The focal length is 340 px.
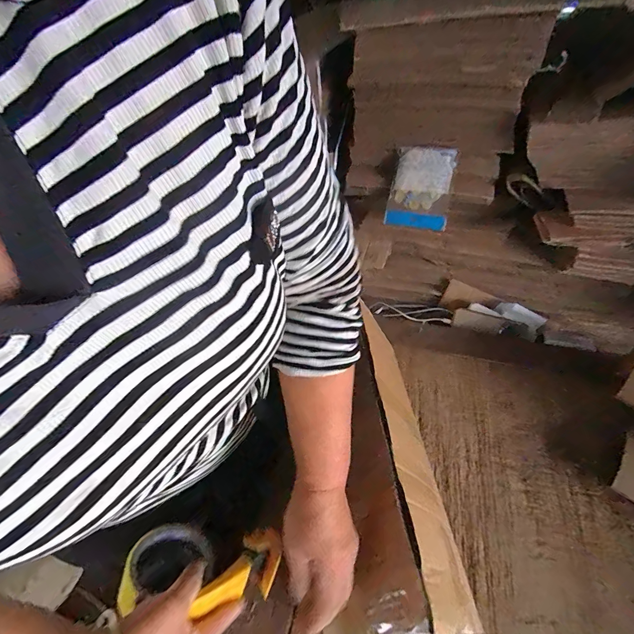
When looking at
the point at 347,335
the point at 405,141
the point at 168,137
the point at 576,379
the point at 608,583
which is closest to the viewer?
the point at 168,137

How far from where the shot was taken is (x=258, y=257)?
20.5 centimetres

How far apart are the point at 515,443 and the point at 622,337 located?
0.385 metres

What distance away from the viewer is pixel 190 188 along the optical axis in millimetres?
163

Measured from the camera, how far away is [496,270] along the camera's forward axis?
0.808 meters

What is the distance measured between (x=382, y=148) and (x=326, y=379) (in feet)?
2.184

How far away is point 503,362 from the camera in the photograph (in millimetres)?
717

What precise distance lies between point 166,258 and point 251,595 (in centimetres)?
48.2

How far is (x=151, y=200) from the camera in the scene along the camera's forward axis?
5.92 inches

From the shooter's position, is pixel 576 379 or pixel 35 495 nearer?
pixel 35 495

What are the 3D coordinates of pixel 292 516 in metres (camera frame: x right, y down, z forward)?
(-0.024, 0.196, 0.336)

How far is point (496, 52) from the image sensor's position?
0.590 m

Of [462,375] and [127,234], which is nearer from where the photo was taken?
[127,234]

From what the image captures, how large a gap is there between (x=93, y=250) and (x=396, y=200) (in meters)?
0.767

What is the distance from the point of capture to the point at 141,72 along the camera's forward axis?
0.134 m

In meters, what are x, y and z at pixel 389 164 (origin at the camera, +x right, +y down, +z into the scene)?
(0.171, -0.358, 0.803)

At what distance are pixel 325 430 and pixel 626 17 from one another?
0.699 meters

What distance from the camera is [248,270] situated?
20.2 centimetres

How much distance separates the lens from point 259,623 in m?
0.429

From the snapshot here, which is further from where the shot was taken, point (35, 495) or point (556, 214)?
point (556, 214)

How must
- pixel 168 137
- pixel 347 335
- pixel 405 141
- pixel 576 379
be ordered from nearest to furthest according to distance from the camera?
pixel 168 137 → pixel 347 335 → pixel 576 379 → pixel 405 141

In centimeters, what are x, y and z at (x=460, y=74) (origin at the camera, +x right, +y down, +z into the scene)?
(26.8, -45.1, 63.8)

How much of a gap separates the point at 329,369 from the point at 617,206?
0.672 metres
